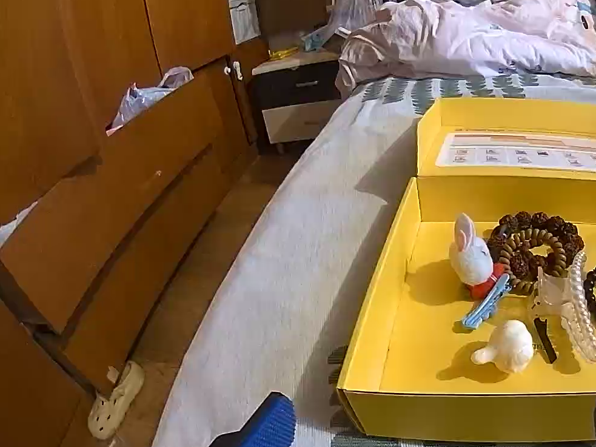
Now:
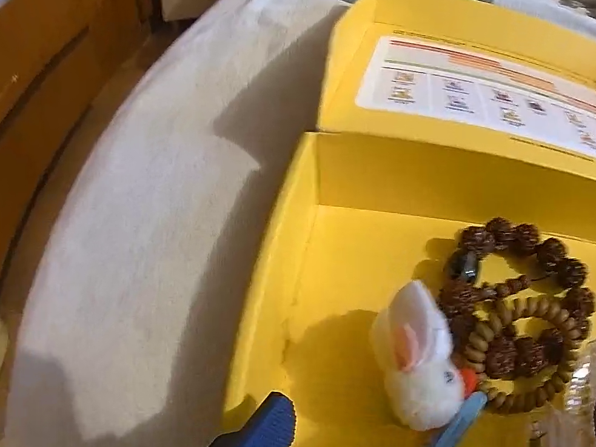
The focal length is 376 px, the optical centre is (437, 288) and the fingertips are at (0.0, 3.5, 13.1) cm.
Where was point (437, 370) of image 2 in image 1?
[477, 249]
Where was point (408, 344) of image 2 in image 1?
[462, 238]
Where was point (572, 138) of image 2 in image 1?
[563, 163]
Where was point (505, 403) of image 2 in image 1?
[524, 286]
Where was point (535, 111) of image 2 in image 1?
[542, 155]
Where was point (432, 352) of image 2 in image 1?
[472, 240]
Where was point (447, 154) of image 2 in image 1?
[487, 180]
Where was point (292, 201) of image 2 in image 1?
[407, 203]
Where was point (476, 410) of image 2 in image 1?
[506, 287]
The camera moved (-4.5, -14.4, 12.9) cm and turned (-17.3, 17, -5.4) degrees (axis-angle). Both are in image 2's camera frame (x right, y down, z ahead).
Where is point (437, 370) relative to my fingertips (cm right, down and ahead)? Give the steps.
Same point in image 1: (477, 249)
Lens distortion: small
With the camera's turn undone = (477, 249) rotated by (17.3, -17, 5.4) degrees = (372, 124)
Shift in y = 124 - 370 = -246 px
Pixels from centre = 124 - 288 = -164 px
Depth = (focal length × move down - pixels from centre × move ahead) / shift = (376 × (-14.4) - (-164) × 12.9) / (-246) = (-5414.4 - (-2115.6)) / (-246) = -3298.8 / (-246) = 13.4 cm
Right of the camera = (x - centre x) × depth / focal length = (437 - 437) × 13.4 / 376 = 0.0 cm
Down from the camera = (y - centre y) × depth / focal length = (370 - 288) × 13.4 / 376 = 2.9 cm
From the fingertips = (right, down, depth) - fingertips = (0.0, 2.9, 13.4) - (0.0, 3.5, 13.1) = (0.0, -0.6, 0.3) cm
Would the fingertips close on that exact spot? yes
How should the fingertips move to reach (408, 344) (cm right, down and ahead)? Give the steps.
Same point in image 1: (462, 238)
Lens distortion: small
With the camera's turn undone = (462, 238) rotated by (17.3, -17, 5.4) degrees = (356, 107)
Shift in y = 107 - 344 = -237 px
Pixels from centre = 107 - 288 = -181 px
Depth = (focal length × move down - pixels from centre × move ahead) / shift = (376 × (-14.4) - (-181) × 12.9) / (-237) = (-5414.4 - (-2334.9)) / (-237) = -3079.5 / (-237) = 13.0 cm
Right of the camera = (x - centre x) × depth / focal length = (408 - 437) × 13.0 / 376 = -1.0 cm
Down from the camera = (y - centre y) × depth / focal length = (344 - 288) × 13.0 / 376 = 1.9 cm
From the fingertips = (right, down, depth) - fingertips = (-1.0, 1.9, 13.0) - (0.0, 3.5, 13.1) = (-1.0, -1.6, -0.1) cm
Would the fingertips close on that exact spot? maybe
